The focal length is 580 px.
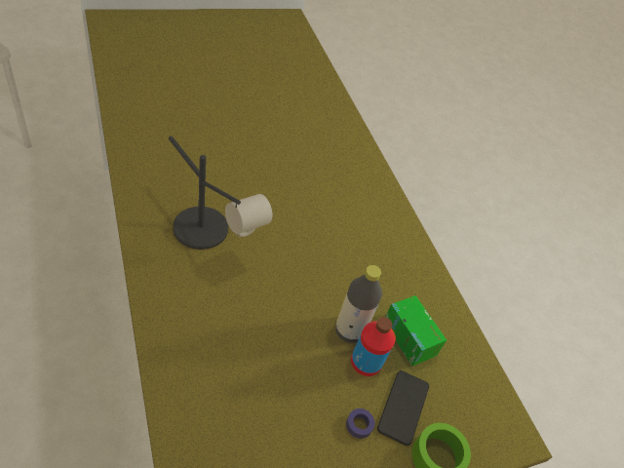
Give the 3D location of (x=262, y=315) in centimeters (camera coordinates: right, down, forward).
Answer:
(-10.9, 18.1, 128.6)

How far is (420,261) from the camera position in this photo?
4.805 ft

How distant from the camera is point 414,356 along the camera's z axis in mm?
1241

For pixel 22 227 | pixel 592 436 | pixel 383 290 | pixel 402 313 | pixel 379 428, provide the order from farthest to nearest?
pixel 22 227 → pixel 592 436 → pixel 383 290 → pixel 402 313 → pixel 379 428

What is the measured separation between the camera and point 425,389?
122.2cm

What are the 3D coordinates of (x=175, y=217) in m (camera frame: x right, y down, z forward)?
(-0.330, -0.039, 1.411)

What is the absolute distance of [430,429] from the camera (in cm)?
112.2

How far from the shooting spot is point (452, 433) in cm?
112.6

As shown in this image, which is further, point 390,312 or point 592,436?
point 592,436

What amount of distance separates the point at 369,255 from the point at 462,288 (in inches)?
42.35

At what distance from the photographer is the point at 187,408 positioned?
1123 millimetres

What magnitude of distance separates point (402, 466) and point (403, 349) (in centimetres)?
25.5

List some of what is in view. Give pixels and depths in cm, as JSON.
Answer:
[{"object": "mug", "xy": [249, 214], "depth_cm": 120.4}, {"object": "bottle", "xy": [359, 305], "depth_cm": 117.1}, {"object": "phone", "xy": [403, 408], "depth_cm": 118.6}]

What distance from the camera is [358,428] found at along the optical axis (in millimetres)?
1131

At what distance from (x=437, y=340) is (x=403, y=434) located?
0.21m

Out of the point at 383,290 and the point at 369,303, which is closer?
the point at 369,303

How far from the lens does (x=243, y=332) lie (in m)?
1.25

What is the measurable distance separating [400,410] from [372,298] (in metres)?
0.24
